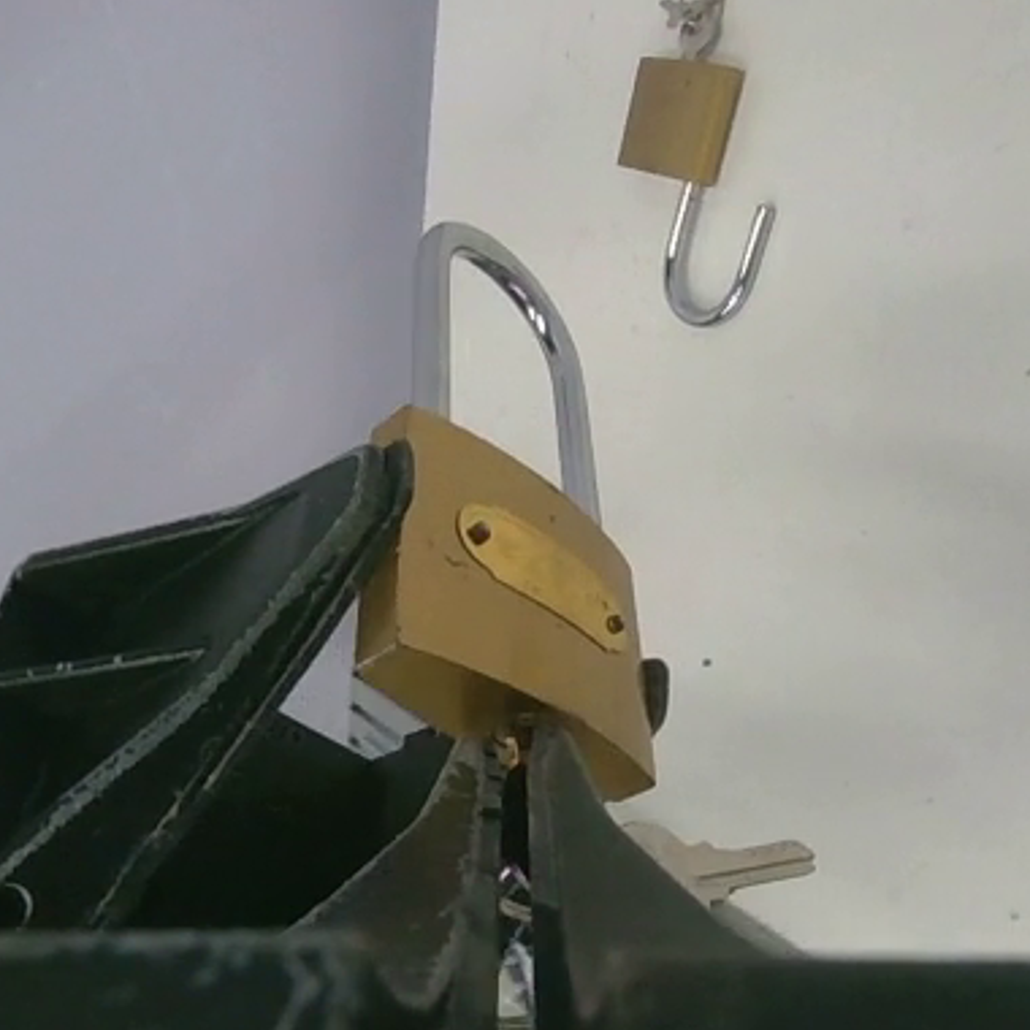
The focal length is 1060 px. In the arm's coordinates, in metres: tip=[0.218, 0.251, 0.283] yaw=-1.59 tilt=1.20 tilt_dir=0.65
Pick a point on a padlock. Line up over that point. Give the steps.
Padlock: pixel (678, 123)
Spot straight below the gripper: (618, 744)
Gap right in the picture ~ -0.265 m (as if seen from straight overhead; perspective puts the point's pixel right of the landing spot)
Gap up in the picture ~ 0.233 m
Picture right, in the arm's axes = (cos(yaw), sin(yaw)) = (cos(-1.59), sin(-1.59)) = (-0.019, -1.000)
Picture up, in the arm's axes = (-sin(yaw), cos(yaw)) = (1.000, -0.019)
Move = gap right * picture right + gap up * picture up = -0.265 * (-0.019, -1.000) + 0.233 * (1.000, -0.019) = (0.238, 0.261) m
Target = tip + move = (0.218, 0.251) + (0.238, 0.261) = (0.456, 0.512) m
Length of the move = sqrt(0.238**2 + 0.261**2) = 0.353 m
Lined up already (within 0.02 m)? 0.353 >= 0.02, so no
